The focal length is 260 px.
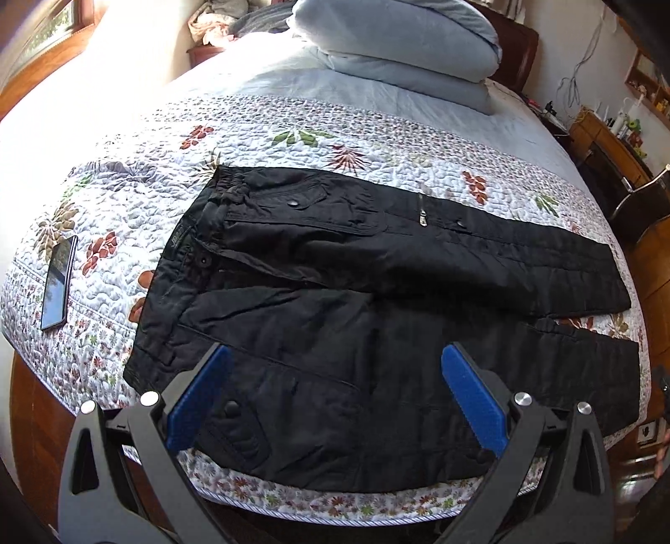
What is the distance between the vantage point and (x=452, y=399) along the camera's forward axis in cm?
23.3

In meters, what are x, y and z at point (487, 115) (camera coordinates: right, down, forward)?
(0.569, -0.609, 0.709)

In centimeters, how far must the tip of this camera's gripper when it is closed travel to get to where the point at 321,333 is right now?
12.1

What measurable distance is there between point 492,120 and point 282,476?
1.103m

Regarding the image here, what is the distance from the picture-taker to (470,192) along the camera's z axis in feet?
1.496

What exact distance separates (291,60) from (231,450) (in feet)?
3.648

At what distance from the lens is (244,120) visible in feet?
1.583

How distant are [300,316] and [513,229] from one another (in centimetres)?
40.8

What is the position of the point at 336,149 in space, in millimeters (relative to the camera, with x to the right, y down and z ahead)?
(-2, -247, 459)

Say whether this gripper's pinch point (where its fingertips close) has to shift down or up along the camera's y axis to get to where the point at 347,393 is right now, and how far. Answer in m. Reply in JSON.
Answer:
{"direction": "down", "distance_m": 0.075}

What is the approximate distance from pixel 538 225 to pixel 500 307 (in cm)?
27.2

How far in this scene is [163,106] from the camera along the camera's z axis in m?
0.493

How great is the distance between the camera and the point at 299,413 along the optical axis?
0.680 feet

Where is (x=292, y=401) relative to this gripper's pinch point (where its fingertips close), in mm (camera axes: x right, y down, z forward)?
(-41, 79, 81)

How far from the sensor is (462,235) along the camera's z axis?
14.09 inches

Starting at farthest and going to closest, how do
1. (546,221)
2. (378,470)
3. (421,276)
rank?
(546,221), (421,276), (378,470)

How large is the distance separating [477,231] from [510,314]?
0.149m

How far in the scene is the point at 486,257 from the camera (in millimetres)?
319

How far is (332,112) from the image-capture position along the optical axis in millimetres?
543

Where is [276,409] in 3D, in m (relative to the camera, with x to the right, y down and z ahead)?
(-0.054, 0.120, 0.205)

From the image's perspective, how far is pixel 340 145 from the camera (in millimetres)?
466

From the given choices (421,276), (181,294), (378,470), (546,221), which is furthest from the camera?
(546,221)

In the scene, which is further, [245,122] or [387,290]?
[245,122]

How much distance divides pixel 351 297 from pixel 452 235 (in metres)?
0.191

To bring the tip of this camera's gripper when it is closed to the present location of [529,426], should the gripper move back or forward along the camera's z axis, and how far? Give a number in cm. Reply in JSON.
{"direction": "back", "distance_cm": 7.8}

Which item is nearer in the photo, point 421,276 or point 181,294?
point 181,294

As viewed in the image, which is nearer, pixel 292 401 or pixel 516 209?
pixel 292 401
